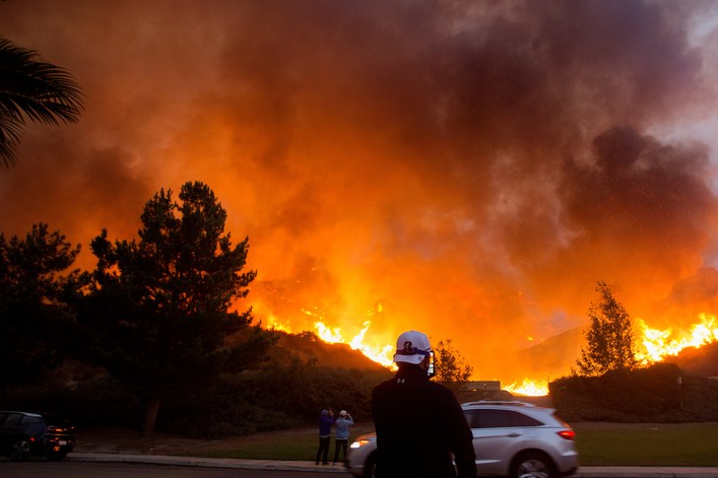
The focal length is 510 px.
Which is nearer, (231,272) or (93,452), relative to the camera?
(93,452)

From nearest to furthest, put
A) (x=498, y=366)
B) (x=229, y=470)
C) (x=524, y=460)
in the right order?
(x=524, y=460) → (x=229, y=470) → (x=498, y=366)

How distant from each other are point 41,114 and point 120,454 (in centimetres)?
1509

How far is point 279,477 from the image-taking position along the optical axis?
44.2ft

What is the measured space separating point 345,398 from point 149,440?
11420 millimetres

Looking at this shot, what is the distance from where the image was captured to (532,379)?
6683 cm

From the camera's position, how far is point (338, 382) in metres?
31.8

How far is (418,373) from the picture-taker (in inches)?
124

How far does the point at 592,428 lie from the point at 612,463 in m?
13.7

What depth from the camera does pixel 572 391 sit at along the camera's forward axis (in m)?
35.1

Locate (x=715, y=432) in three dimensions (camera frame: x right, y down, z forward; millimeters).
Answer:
(16935, 9222, 23895)

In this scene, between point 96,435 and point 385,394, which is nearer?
point 385,394

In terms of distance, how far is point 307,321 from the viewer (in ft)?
206

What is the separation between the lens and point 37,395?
2892 centimetres

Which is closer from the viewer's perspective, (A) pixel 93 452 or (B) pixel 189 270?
(A) pixel 93 452

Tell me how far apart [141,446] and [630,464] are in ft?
63.1

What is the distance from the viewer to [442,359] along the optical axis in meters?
37.6

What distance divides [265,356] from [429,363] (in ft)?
79.2

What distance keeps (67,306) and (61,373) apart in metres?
18.0

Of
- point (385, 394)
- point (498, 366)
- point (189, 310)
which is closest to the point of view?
point (385, 394)

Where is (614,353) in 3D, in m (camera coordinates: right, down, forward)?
(17.37, 7.80, 34.26)

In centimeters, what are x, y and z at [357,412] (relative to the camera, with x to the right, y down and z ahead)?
(-5, 1059, 3127)

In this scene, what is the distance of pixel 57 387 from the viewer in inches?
1260
